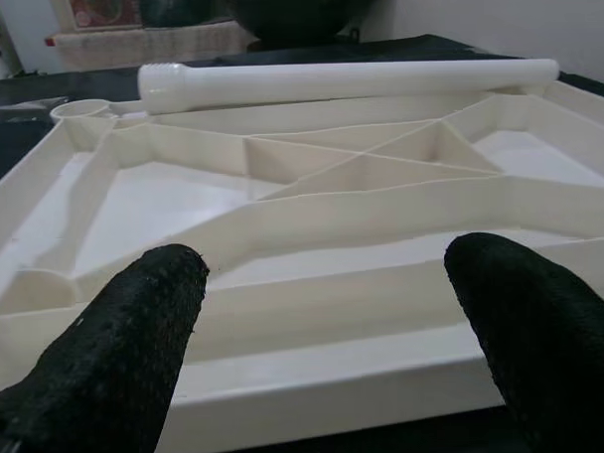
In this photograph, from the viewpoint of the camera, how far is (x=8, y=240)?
0.22 metres

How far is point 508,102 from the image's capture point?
0.35 meters

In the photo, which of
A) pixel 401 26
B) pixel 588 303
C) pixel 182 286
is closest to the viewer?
pixel 588 303

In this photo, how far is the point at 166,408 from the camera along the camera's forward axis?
0.08 meters

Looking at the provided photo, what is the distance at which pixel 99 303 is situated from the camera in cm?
7.0

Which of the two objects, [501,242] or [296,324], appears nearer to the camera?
[501,242]

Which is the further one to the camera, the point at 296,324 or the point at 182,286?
the point at 296,324

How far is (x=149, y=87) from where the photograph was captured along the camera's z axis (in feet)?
1.04

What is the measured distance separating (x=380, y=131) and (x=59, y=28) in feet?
3.44

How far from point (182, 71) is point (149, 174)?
3.45 inches

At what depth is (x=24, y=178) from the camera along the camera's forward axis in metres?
0.26

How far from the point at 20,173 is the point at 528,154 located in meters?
0.37

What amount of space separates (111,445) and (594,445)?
0.229 ft

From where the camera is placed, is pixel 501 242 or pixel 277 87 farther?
pixel 277 87

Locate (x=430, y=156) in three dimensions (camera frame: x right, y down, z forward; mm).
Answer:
(102, -56, 316)

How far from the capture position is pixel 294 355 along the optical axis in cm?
16.2

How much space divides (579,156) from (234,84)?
0.27 m

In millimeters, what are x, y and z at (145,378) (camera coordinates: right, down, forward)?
(-26, 26, 67)

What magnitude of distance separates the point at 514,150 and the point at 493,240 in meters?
0.28

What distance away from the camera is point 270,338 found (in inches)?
6.48

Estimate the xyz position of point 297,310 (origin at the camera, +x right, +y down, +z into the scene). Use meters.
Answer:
(-0.002, 0.034, 0.162)

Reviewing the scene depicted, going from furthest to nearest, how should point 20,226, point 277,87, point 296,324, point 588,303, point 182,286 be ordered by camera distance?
1. point 277,87
2. point 20,226
3. point 296,324
4. point 182,286
5. point 588,303

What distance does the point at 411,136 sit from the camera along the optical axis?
0.998 feet
